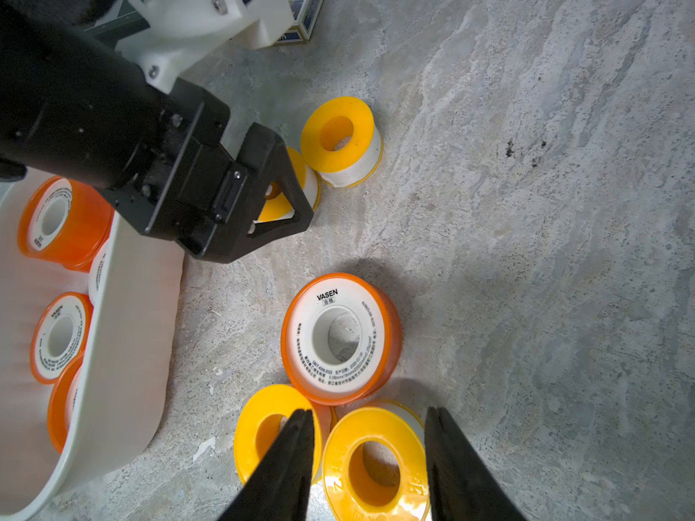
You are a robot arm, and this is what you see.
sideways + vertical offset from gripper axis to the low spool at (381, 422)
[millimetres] right by 9 millimetres / down by 49 millimetres
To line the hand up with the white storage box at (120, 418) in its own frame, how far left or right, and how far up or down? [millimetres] left by 152 millimetres / down by 77 millimetres
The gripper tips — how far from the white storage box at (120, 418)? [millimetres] 180 millimetres
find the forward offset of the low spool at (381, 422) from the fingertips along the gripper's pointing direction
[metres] 0.036 metres
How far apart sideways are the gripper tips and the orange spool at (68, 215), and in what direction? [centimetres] left by 23.2 centimetres
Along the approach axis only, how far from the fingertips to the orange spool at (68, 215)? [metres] 0.154 metres
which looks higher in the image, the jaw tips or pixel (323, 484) the jaw tips
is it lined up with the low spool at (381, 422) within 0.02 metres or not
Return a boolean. false
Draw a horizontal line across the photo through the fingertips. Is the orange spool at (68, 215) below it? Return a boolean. false
